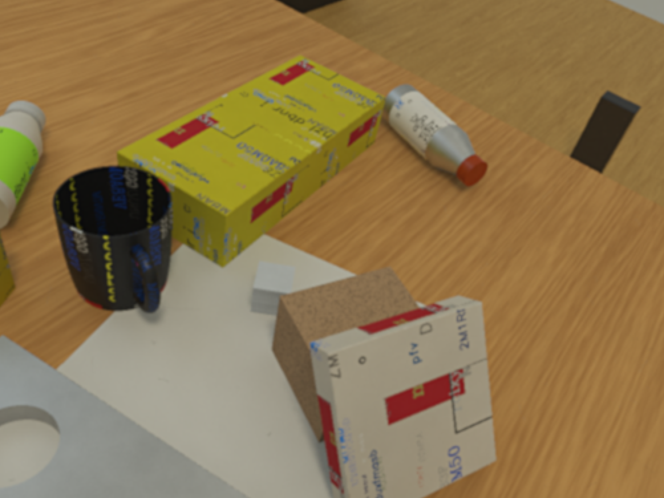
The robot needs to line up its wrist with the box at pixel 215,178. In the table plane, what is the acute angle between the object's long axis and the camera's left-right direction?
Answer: around 57 degrees
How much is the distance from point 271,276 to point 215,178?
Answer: around 8.9 cm
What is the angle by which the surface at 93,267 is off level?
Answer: around 88 degrees
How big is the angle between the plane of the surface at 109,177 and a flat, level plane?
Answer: around 90 degrees
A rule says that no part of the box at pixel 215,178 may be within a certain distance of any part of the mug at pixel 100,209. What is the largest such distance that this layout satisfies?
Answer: around 1.9 cm
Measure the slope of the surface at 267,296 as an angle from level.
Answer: around 88 degrees
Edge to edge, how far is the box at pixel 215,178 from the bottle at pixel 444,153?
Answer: around 2.4 cm
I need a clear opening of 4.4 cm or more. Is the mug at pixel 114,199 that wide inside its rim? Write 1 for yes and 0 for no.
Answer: 1
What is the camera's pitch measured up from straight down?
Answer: around 46 degrees
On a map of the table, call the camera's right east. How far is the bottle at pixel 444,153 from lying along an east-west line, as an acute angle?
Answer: around 58 degrees
